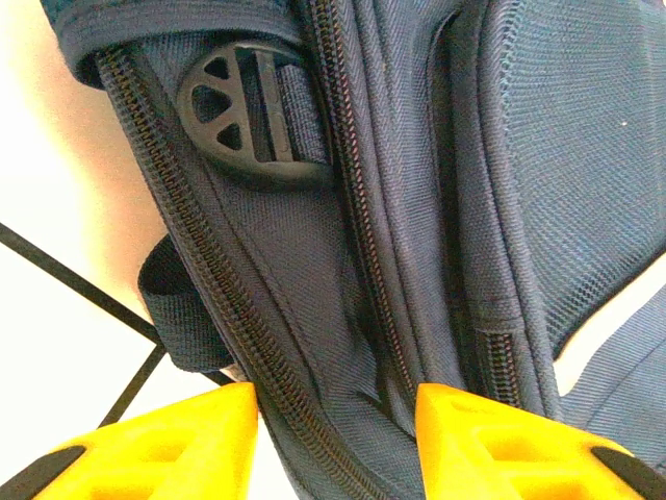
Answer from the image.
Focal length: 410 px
- Compute the x-y correction (gripper frame, no approach) needed to point the gripper at the black buckle at (255, 119). Roughly is fine.
- Left 2 centimetres / up 6 centimetres.
- Still short of the black buckle at (255, 119) after the jaws advance 3.6 centimetres straight ahead? Write 1 for yes and 0 for no.
- 0
